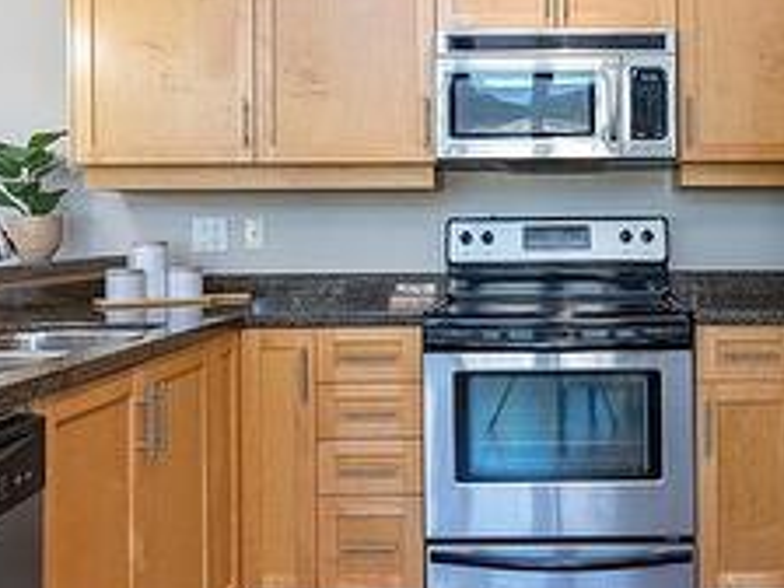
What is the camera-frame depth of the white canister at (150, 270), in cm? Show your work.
Edge pixels: (148, 242), (148, 298)
Physical span across the line of sight ≈ 17.1 cm
Apparent span = 298 − 242 = 56 px
Focal length ≈ 1200 px
Depth = focal length × physical span ÷ apparent span = 1200 × 17.1 ÷ 56 = 366.4 cm
